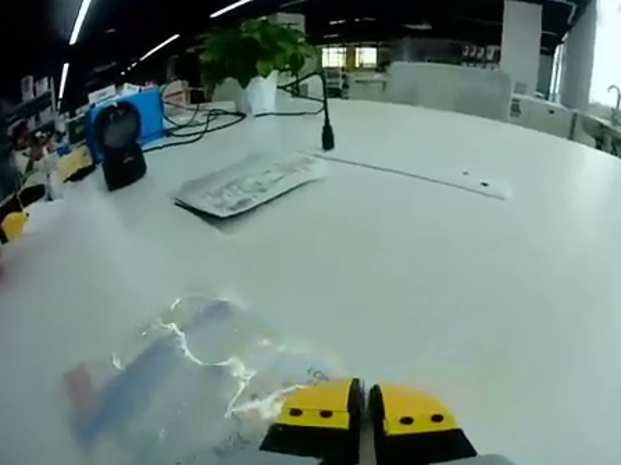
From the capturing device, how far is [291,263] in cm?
20.8

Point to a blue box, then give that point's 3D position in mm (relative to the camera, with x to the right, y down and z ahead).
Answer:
(150, 111), at (-461, -325, 682)

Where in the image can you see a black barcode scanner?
(124, 156)

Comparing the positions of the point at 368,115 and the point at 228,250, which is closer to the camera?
the point at 228,250

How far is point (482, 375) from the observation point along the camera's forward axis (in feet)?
0.369

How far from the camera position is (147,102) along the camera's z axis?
664mm

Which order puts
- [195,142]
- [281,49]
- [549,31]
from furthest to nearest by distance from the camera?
1. [549,31]
2. [281,49]
3. [195,142]

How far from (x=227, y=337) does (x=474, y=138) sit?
0.537 metres

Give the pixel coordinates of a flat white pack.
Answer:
[249,183]

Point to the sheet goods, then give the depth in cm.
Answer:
(182, 369), 13.8 cm

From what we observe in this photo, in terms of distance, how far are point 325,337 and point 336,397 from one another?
64 millimetres

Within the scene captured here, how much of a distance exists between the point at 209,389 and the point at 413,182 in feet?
0.917

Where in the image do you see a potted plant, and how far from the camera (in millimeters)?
[252,45], 689 millimeters

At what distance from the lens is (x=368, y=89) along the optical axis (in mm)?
3777

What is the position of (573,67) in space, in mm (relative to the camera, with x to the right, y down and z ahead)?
(3867, -2758, 2674)

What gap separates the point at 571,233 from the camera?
0.196 m

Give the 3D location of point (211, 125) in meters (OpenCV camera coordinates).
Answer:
(-0.287, -0.291, 0.754)

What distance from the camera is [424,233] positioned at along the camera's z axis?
221mm

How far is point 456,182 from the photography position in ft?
0.992

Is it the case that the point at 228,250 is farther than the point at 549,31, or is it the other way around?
the point at 549,31

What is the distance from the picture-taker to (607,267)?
150 mm

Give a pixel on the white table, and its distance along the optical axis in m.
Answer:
(543, 274), 0.162 m

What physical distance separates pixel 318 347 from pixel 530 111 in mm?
2818
